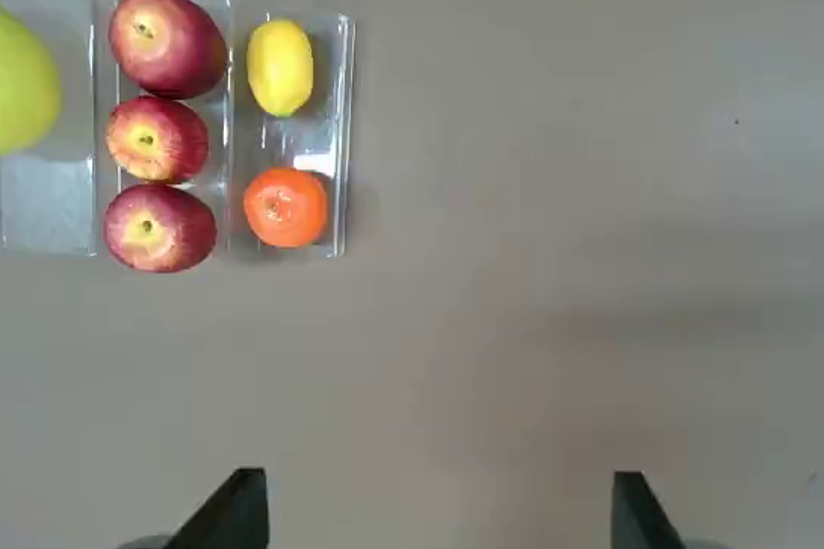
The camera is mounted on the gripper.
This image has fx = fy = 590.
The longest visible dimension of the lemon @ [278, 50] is 3.2 inches.
